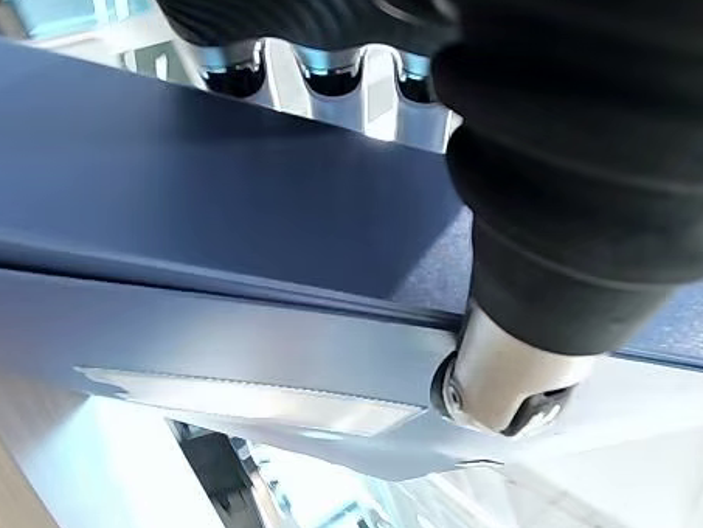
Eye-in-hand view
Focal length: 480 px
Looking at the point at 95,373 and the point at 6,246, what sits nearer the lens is the point at 6,246.
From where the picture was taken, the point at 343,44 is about eight centimetres away.
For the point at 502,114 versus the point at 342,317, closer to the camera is the point at 502,114.
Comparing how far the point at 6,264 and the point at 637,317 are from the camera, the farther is the point at 6,264.
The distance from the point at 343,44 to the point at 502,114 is four centimetres.
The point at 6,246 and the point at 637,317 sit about eleven centimetres from each other.
